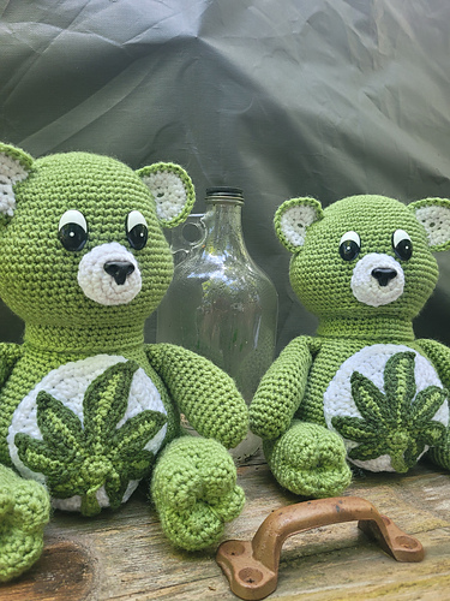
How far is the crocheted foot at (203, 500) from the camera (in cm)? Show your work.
Opposite edges: (198, 436), (198, 550)
True size ≈ 7.9 cm
Size in pixels = 550 - 436 = 114 px
Focal length ≈ 450 px
Depth = focal length * true size / size in pixels = 450 * 7.9 / 114 = 31.2 cm
